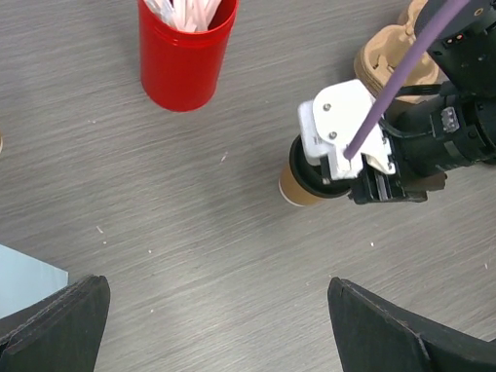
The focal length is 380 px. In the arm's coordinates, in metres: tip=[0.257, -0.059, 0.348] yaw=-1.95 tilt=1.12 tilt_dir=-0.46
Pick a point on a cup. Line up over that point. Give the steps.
Cup: pixel (180, 62)
Going straight down, the gripper lands at: (176, 312)
Offset right in the picture: about -0.008 m
Offset up in the picture: about 0.268 m
Picture right, in the arm's axes = (cos(yaw), sin(yaw)) = (cos(-1.95), sin(-1.95)) = (-0.370, -0.929)
Picture up, in the arm's axes = (-sin(yaw), cos(yaw)) = (0.929, -0.370)
Move = offset right * picture right + offset up * picture up = -0.008 * (-0.370, -0.929) + 0.268 * (0.929, -0.370) = (0.252, -0.092) m
Target = tip + move = (0.257, -0.059) + (0.252, -0.092) = (0.509, -0.151) m
Length of the move = sqrt(0.252^2 + (-0.092)^2) = 0.268 m
Already lined up (within 0.02 m)? 0.268 >= 0.02, so no
